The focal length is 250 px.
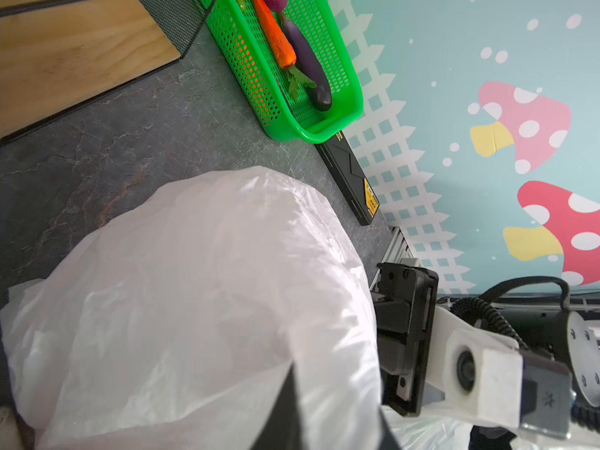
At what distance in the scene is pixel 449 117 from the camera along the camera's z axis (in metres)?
0.518

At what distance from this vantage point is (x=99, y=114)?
0.311 metres

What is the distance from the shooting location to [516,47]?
0.401 metres

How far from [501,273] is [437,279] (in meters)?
0.637

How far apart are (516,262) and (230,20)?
794mm

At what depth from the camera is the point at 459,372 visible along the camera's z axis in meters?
0.127

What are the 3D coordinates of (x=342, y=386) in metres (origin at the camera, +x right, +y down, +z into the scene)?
(0.014, 0.047, 0.078)

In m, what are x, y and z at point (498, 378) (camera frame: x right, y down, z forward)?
(0.090, 0.065, 0.106)

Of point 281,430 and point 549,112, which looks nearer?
point 281,430

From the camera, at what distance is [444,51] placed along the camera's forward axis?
0.464 metres

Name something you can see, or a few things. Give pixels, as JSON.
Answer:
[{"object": "green basket", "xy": [311, 132]}]

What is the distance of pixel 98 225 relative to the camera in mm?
295

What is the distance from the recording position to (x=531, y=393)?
102 millimetres

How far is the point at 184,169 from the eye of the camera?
0.363 m

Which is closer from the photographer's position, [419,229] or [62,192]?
[62,192]

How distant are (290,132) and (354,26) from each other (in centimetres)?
32.7

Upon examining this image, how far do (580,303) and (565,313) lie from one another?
24.65 inches
